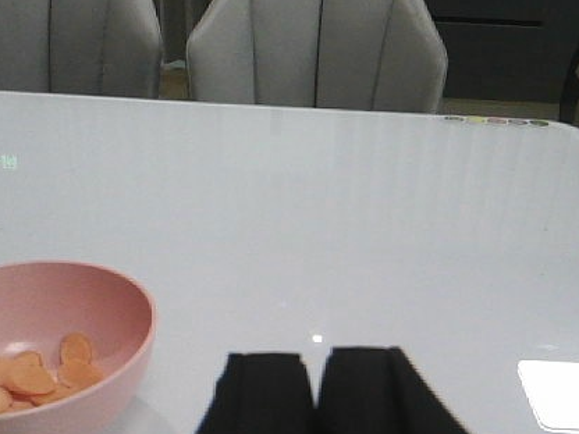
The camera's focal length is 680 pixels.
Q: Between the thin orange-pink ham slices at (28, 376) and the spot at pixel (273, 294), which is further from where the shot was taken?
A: spot at pixel (273, 294)
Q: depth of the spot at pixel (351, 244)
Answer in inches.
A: 22.4
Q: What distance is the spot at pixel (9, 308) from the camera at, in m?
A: 0.377
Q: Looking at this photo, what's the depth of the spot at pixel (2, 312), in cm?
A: 37.5
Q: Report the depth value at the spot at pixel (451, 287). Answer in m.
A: 0.513
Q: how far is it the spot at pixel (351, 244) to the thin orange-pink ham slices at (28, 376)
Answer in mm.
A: 282
